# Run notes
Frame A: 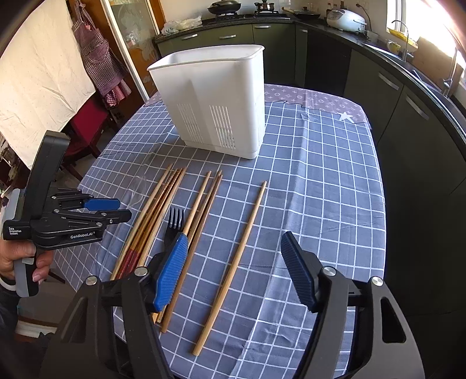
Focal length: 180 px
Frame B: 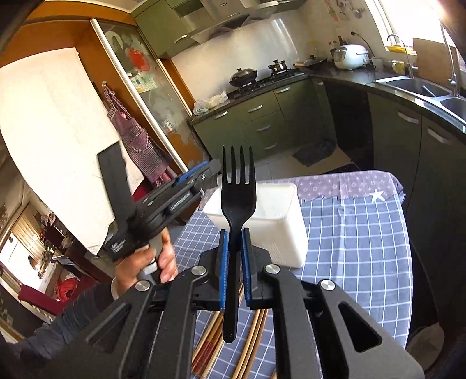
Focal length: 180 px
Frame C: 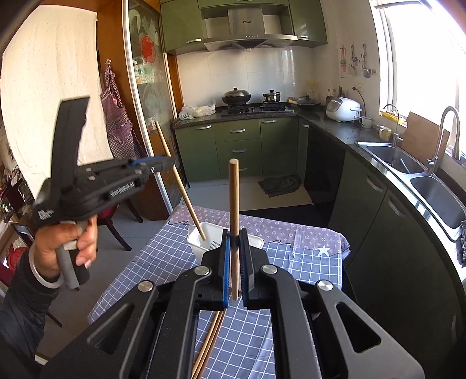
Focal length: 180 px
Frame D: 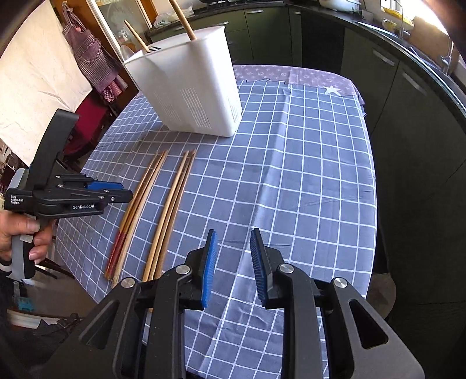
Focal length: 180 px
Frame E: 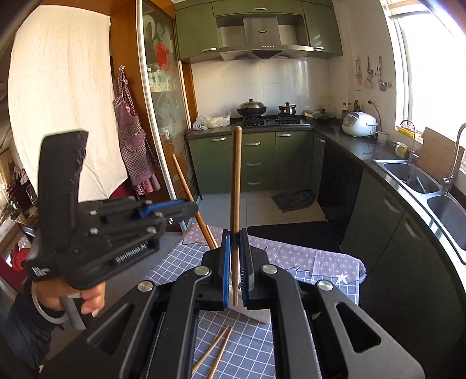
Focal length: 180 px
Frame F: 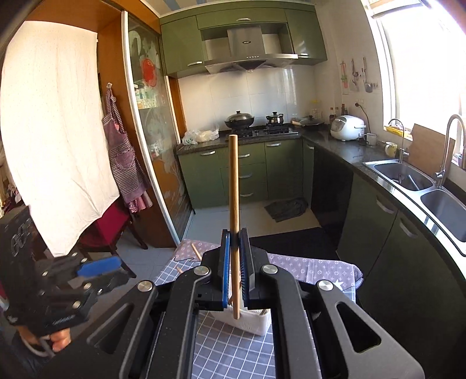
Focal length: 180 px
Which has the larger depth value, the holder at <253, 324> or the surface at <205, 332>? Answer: surface at <205, 332>
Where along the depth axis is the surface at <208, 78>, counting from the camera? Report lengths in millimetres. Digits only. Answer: 1811
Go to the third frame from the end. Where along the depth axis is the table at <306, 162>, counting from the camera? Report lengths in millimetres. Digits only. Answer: 215
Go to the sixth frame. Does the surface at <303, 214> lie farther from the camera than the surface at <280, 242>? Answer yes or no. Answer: yes
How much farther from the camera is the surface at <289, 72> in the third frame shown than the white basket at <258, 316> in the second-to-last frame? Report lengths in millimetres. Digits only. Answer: 1440
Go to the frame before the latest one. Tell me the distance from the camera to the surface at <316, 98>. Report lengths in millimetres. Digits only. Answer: 1815
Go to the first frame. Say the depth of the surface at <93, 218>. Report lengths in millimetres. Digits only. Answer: 149
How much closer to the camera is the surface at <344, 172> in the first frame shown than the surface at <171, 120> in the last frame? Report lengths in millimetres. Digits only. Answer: 1461
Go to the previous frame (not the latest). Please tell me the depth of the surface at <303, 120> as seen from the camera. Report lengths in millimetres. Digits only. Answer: 1693
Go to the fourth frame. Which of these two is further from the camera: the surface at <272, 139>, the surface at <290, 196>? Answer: surface at <272, 139>
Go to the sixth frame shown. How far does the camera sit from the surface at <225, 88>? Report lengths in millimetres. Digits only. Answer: 1871
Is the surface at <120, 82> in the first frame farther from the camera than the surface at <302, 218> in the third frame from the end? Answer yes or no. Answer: yes
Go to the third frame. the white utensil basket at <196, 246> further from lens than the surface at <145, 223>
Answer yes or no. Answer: no
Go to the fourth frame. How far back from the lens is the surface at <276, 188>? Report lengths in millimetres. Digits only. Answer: 209
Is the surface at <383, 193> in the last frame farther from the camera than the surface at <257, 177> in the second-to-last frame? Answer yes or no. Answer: no
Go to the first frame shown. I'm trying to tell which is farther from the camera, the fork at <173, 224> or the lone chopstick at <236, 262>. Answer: fork
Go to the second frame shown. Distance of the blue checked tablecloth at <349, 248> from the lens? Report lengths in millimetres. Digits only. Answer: 262
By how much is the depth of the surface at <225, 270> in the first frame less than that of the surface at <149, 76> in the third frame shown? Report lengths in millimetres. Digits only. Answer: 982
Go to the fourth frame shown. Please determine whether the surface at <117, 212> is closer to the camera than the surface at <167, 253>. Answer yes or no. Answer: no
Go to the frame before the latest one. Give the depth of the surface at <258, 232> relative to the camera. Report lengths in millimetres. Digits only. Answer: 1550
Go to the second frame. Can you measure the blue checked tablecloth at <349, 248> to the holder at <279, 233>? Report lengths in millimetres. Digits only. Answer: 164
